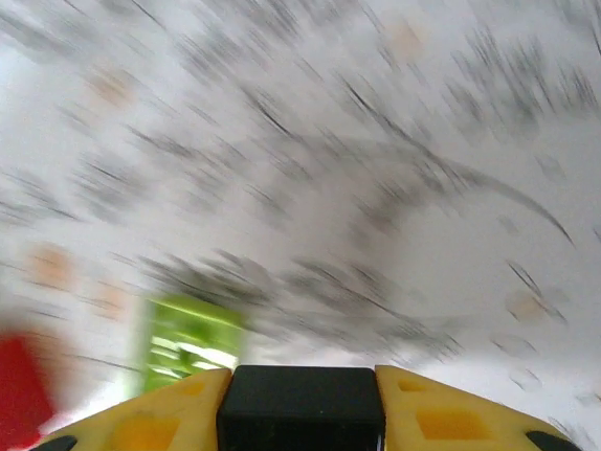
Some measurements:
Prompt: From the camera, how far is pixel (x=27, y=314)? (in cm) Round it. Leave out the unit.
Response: 15

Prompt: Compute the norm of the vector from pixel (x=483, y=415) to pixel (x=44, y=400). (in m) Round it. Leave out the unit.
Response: 0.16

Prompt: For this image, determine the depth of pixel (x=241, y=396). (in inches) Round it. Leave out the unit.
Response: 3

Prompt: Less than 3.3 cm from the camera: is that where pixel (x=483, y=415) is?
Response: no

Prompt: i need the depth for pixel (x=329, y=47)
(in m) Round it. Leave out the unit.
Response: 0.13

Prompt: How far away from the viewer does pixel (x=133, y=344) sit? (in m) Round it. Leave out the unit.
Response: 0.15

